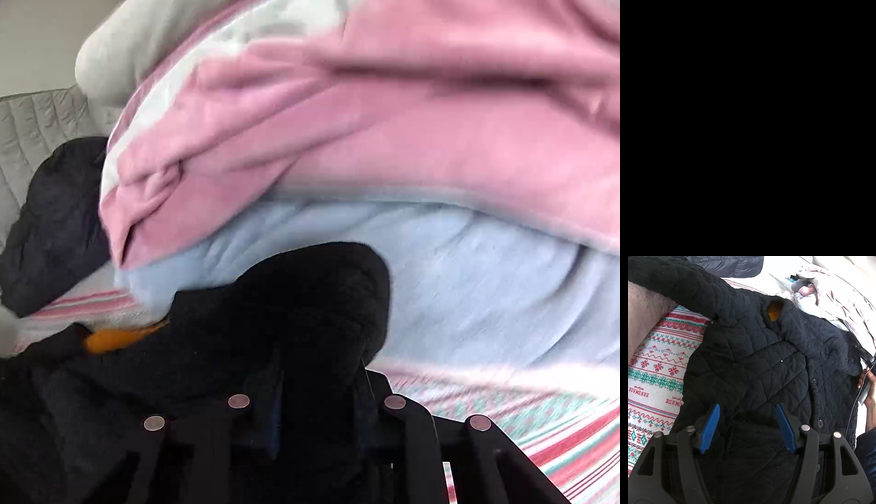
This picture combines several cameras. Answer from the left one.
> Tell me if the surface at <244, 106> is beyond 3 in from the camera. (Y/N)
Y
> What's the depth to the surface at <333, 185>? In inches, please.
6.0
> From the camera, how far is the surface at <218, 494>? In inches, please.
1.5
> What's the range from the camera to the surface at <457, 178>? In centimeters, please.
11.8
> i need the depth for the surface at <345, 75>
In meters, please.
0.115
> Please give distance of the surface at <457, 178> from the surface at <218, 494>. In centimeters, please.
14.5
